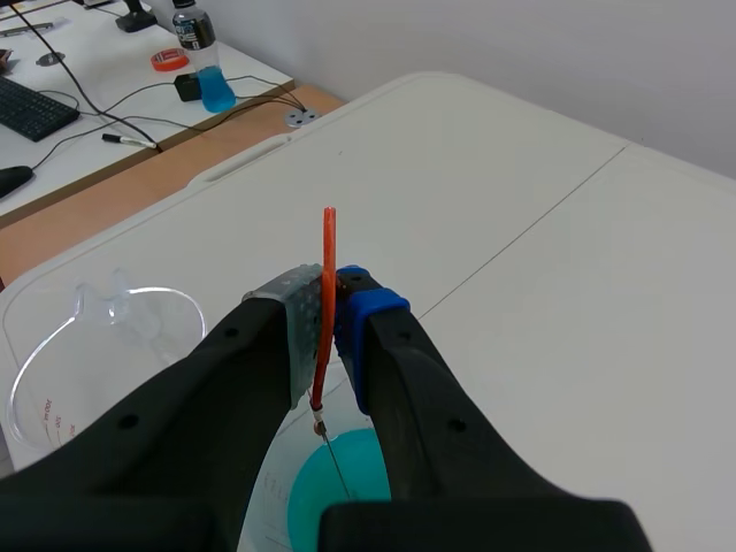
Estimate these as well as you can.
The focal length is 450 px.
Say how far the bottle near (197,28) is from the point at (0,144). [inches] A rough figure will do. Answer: It comes to 20 inches.
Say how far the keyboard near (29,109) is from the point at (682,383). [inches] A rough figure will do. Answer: It comes to 50 inches.
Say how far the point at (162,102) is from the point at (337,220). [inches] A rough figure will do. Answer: It comes to 32 inches.
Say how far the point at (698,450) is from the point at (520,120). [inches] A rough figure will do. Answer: It comes to 14 inches.
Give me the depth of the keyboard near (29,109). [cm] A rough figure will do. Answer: About 99 centimeters.
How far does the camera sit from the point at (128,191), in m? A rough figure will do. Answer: Maybe 0.81 meters.
